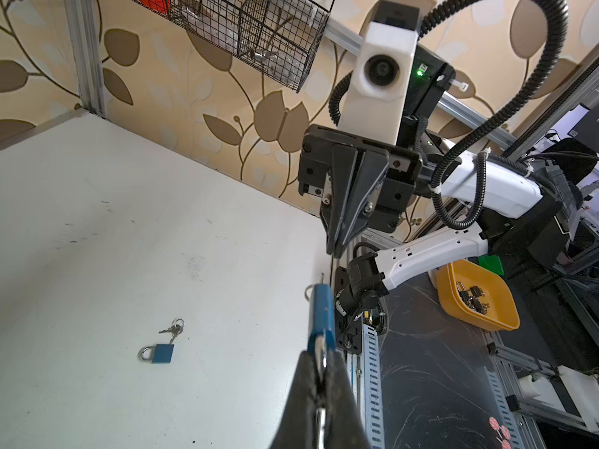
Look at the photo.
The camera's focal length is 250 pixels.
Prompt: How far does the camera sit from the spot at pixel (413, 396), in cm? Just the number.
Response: 50.1

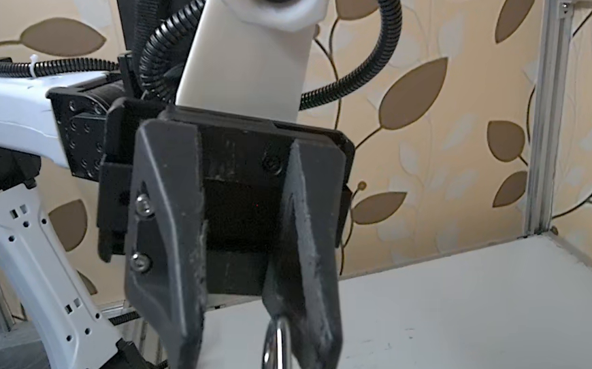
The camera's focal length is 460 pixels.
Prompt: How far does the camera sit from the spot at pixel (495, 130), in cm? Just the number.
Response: 86.8

